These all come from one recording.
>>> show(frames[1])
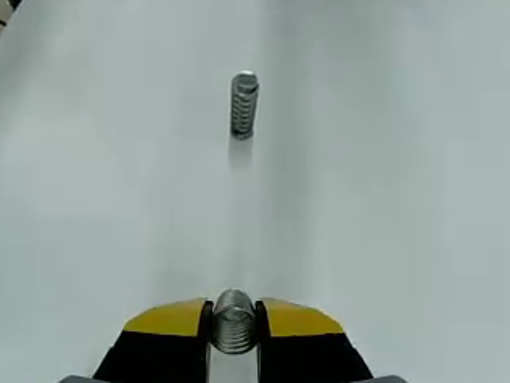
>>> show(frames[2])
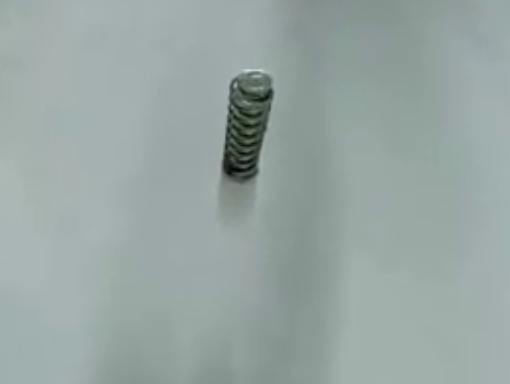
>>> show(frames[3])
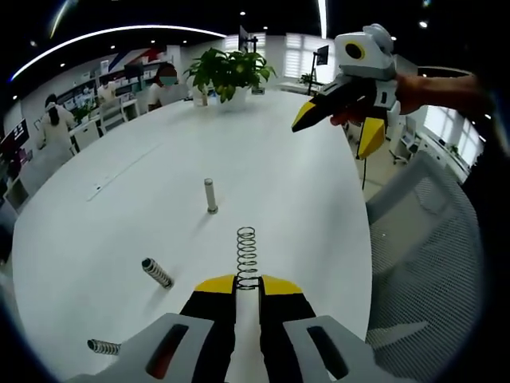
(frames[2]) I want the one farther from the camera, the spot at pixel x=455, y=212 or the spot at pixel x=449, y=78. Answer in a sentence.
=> Out of the spot at pixel x=455, y=212 and the spot at pixel x=449, y=78, the one further from the camera is the spot at pixel x=449, y=78.
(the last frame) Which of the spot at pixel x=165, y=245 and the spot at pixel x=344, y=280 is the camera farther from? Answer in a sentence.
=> Comparing how far the spot at pixel x=165, y=245 and the spot at pixel x=344, y=280 are from the camera, the farther is the spot at pixel x=165, y=245.
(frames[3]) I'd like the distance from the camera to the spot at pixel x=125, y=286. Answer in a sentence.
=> The camera sees the spot at pixel x=125, y=286 at a depth of 154 millimetres.
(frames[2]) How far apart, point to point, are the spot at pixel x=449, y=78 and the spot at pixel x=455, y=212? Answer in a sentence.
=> The spot at pixel x=449, y=78 and the spot at pixel x=455, y=212 are 105 millimetres apart.
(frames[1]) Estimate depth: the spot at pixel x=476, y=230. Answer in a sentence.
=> The z-distance from the camera to the spot at pixel x=476, y=230 is 224 millimetres.
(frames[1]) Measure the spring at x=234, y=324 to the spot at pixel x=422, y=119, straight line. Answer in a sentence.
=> The spring at x=234, y=324 and the spot at pixel x=422, y=119 are 227 millimetres apart.
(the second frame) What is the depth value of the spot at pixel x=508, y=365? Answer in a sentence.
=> Seen from the camera, the spot at pixel x=508, y=365 lies at a depth of 164 millimetres.
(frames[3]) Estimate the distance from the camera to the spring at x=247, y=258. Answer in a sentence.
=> Along the camera's viewing axis, the spring at x=247, y=258 is 204 millimetres out.
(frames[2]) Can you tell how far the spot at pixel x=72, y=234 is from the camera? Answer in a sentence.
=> The distance from the camera to the spot at pixel x=72, y=234 comes out to 166 millimetres.
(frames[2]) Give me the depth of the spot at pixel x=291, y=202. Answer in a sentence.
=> The spot at pixel x=291, y=202 lies at roughly 188 millimetres from the camera.
